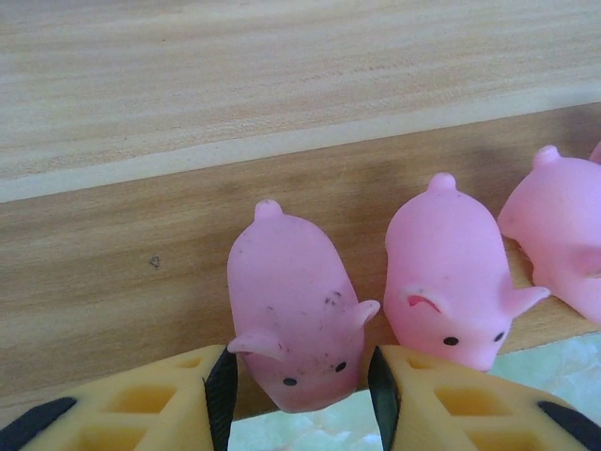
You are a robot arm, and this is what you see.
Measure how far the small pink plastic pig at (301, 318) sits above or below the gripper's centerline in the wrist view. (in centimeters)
1.8 up
